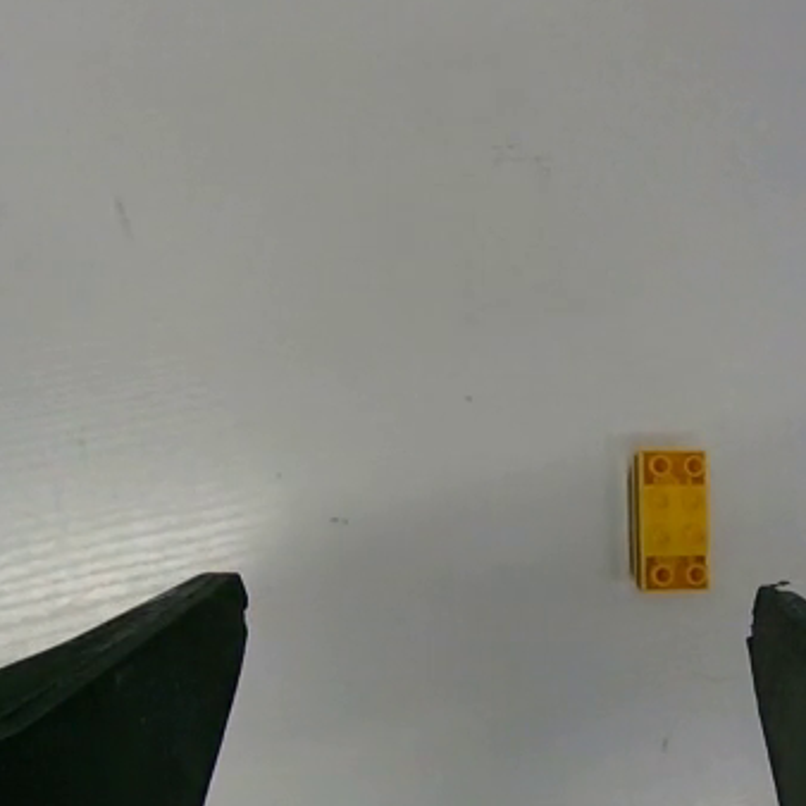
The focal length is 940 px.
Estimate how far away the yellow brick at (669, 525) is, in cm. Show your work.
True size ≈ 6.1 cm
Edge pixels: (668, 451), (671, 589)
Apparent size = √((671 − 668)² + (589 − 451)²) = 138 px
Depth = focal length × true size ÷ apparent size = 940 × 6.1 ÷ 138 = 41.6 cm
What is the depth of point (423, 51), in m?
0.42
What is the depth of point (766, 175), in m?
0.46
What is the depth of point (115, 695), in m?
0.10
